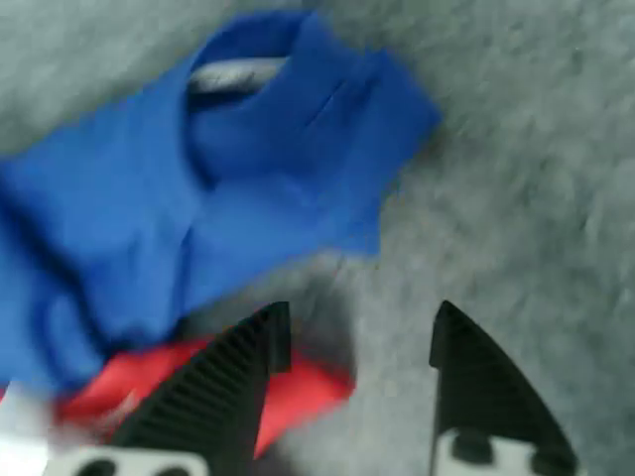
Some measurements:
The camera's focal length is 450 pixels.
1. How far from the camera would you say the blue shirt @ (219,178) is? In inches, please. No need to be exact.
7 inches
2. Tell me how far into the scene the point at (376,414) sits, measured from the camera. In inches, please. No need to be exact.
8 inches
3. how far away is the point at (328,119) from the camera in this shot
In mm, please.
165 millimetres
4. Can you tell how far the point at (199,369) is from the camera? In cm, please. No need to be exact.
10 centimetres
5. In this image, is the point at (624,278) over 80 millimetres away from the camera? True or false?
true
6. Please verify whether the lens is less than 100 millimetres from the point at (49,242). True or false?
false
